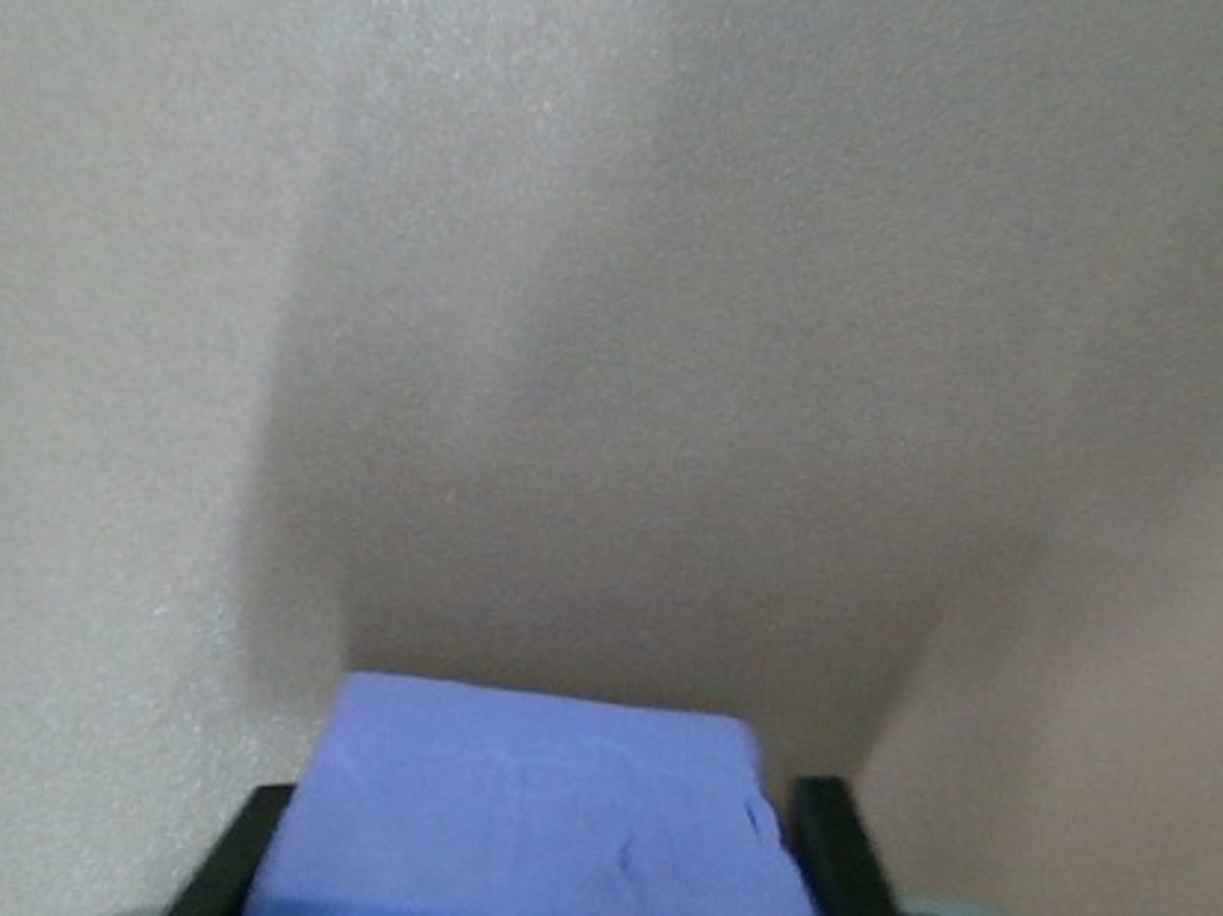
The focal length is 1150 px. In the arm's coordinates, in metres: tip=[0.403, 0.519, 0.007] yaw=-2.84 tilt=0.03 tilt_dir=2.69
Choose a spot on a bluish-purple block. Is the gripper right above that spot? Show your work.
Bluish-purple block: at (533, 899)
Going straight down, the gripper lands at: (551, 817)
Error right in the image ≈ -0.001 m
Error up in the image ≈ 0.015 m, ignoring height (the point only appears below the landing spot because of the viewpoint)
Image right, in the arm's axes = (cos(yaw), sin(yaw)) = (cos(-2.84), sin(-2.84)) = (-0.955, -0.297)
Image up, in the arm's axes = (-sin(yaw), cos(yaw)) = (0.297, -0.955)
Move = error right × image right + error up × image up = -0.001 × (-0.955, -0.297) + 0.015 × (0.297, -0.955) = (0.005, -0.014) m
New position = tip + move = (0.403, 0.519) + (0.005, -0.014) = (0.408, 0.505) m
Length of the move = √(0.005² + (-0.014)²) = 0.015 m
Lined up (within 0.02 m)? 0.015 < 0.02, so yes
